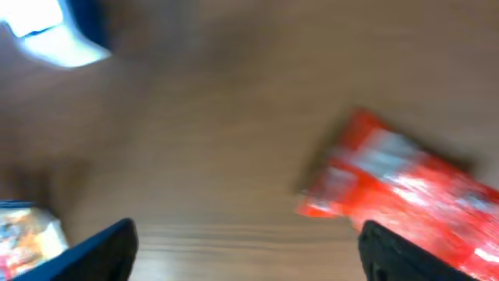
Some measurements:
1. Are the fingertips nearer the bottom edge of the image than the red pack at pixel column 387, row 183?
yes
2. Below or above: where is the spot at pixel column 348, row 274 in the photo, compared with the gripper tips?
below
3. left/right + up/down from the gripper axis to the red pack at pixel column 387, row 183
right 11.7 cm, down 5.1 cm
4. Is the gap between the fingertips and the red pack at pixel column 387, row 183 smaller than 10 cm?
no
